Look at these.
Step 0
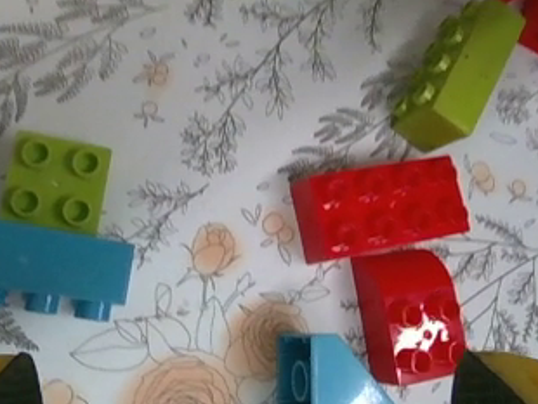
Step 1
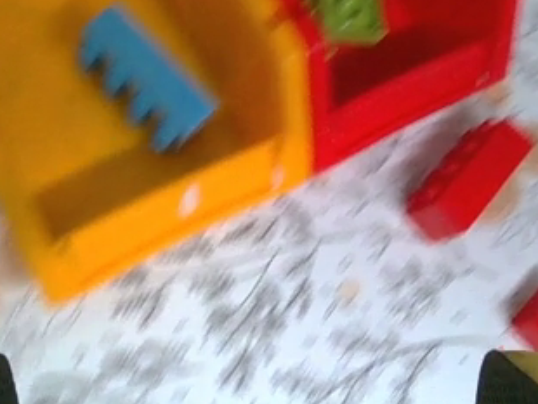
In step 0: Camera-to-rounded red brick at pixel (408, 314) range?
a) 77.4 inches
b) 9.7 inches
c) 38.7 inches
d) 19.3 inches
b) 9.7 inches
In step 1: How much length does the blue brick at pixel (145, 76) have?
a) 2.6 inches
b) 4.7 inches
a) 2.6 inches
